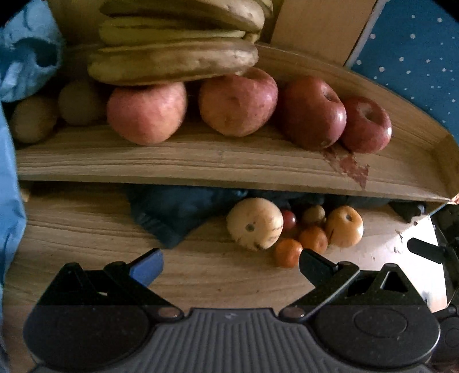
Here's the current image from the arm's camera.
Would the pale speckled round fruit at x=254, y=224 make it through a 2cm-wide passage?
no
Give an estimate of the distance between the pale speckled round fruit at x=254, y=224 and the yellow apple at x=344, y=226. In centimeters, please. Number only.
10.1
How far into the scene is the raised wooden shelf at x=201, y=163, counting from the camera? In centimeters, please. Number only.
16.6
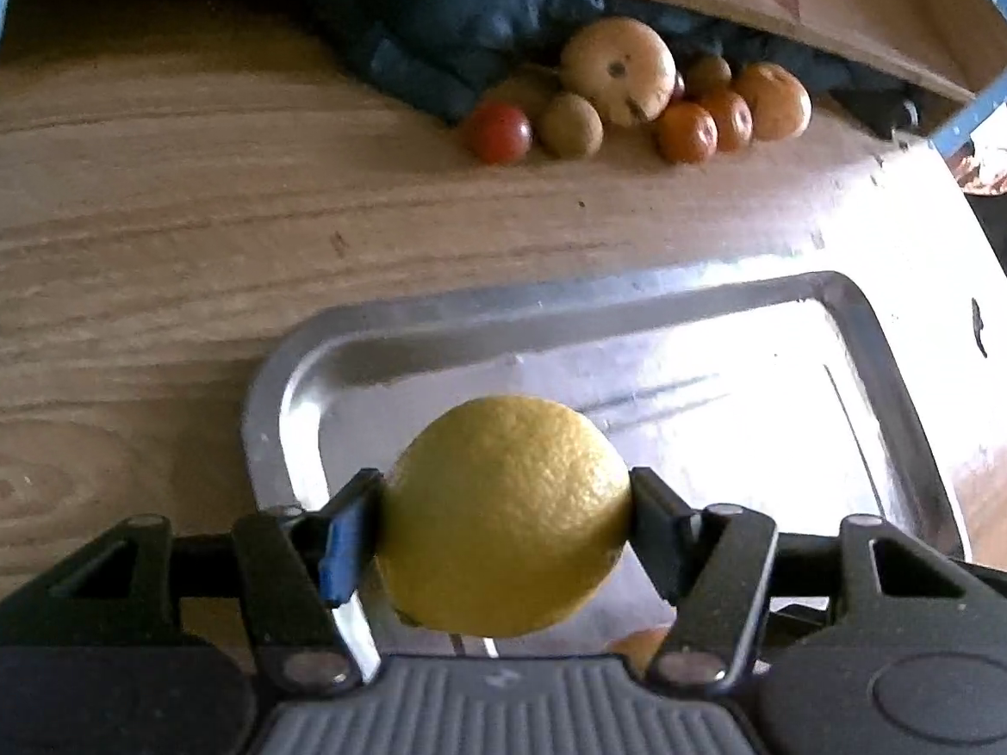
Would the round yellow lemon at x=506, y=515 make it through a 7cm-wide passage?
yes
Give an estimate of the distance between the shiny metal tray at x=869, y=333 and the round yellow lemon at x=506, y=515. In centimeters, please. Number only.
25.8
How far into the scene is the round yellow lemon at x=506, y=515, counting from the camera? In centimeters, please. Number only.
11.5
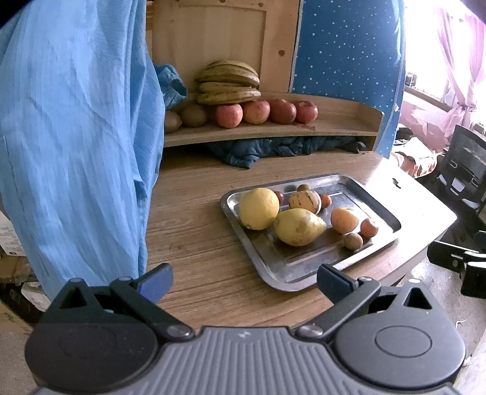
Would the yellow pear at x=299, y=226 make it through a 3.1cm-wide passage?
no
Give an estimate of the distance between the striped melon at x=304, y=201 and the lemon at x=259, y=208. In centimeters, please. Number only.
7.7
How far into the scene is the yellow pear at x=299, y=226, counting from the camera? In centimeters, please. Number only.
27.5
